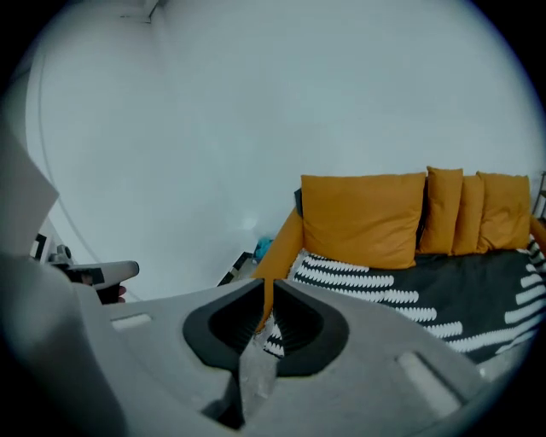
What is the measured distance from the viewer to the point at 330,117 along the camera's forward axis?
0.450 meters

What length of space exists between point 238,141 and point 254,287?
0.824 m

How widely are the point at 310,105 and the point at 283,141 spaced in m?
0.214

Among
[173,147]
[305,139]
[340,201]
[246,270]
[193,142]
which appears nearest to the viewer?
[340,201]

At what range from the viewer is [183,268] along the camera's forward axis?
767mm

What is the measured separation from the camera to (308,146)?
0.569 metres

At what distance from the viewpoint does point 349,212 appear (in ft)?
1.492

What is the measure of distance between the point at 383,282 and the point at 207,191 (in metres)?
1.192

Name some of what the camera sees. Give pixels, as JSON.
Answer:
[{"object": "sofa", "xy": [392, 286]}]

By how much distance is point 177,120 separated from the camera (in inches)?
27.40

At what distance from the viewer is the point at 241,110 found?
58.6 centimetres

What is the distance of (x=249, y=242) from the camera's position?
3.695 feet

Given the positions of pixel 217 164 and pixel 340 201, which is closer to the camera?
pixel 340 201

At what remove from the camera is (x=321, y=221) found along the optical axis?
1.750ft

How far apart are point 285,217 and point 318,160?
16.99 inches

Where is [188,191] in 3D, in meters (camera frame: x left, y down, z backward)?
(0.594, -0.171, -0.828)

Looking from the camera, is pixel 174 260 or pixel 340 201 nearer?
pixel 340 201

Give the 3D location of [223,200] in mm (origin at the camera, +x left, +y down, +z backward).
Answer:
(403, -127, -1034)
